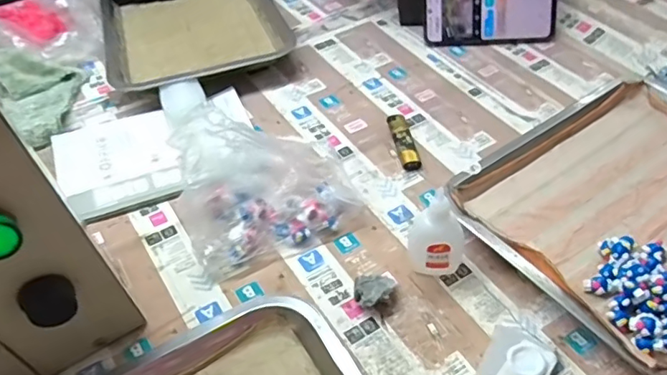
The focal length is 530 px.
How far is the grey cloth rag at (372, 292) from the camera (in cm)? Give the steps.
Endpoints: (354, 287), (396, 287)
True size ≈ 3.5 cm
Size in the image = 396 − 354 = 42 px
Distance = focal length × true size / size in the image = 530 × 3.5 / 42 = 44.2 cm
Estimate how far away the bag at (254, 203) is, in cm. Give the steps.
Endpoints: (185, 231), (342, 169)
True size ≈ 14.8 cm
Size in the image = √((342 − 185)² + (231 − 169)²) = 169 px
Distance = focal length × true size / size in the image = 530 × 14.8 / 169 = 46.4 cm
